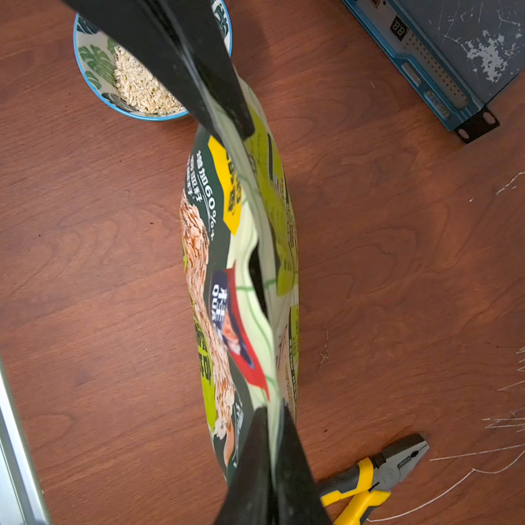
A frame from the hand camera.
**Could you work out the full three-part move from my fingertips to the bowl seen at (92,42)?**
Left 152 millimetres; up 127 millimetres; forward 224 millimetres

